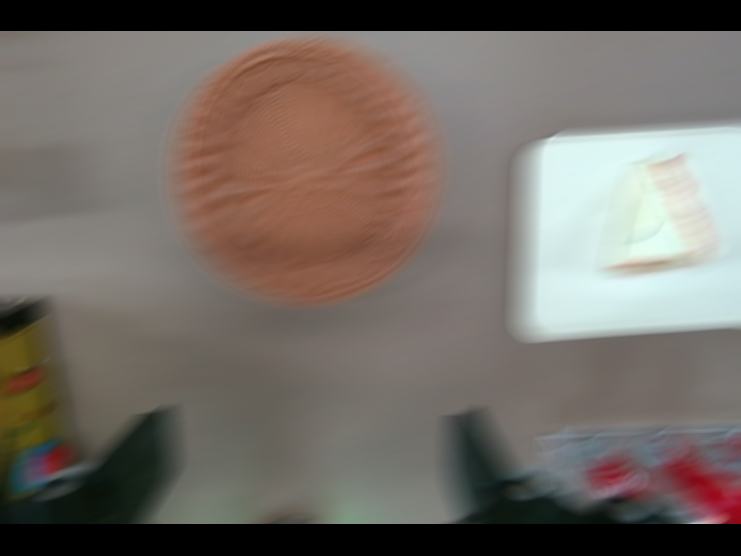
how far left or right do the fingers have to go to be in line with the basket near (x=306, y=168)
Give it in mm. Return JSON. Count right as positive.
{"right_mm": -37}

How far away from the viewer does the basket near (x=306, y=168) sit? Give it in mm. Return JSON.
{"estimate_mm": 571}

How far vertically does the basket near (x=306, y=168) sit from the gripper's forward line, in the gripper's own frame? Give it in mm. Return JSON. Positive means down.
{"down_mm": -100}

